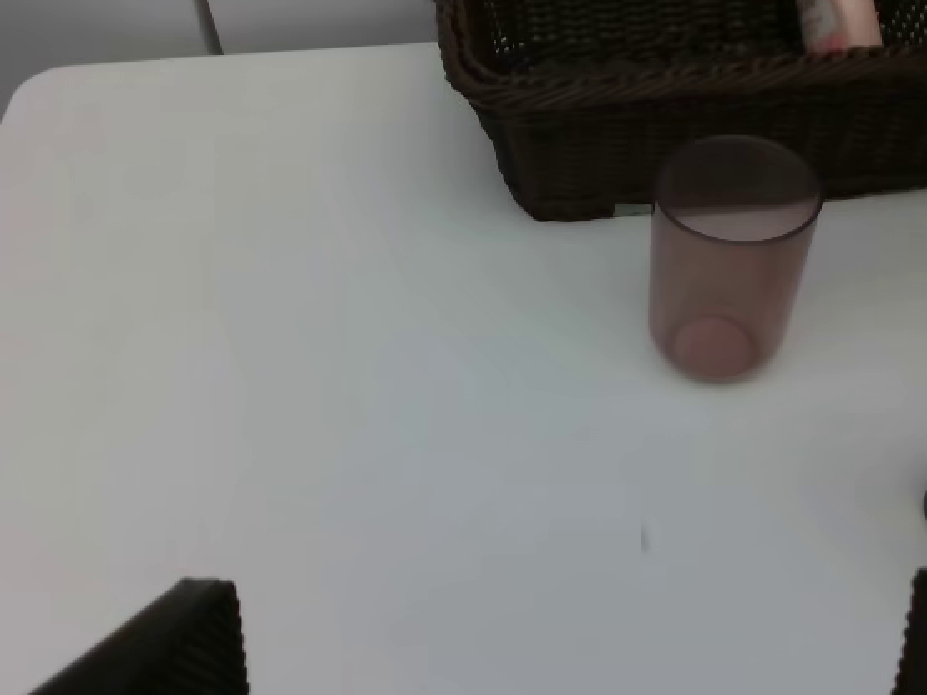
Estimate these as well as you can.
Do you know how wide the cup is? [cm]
6.4
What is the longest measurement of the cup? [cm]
11.3
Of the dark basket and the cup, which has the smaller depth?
cup
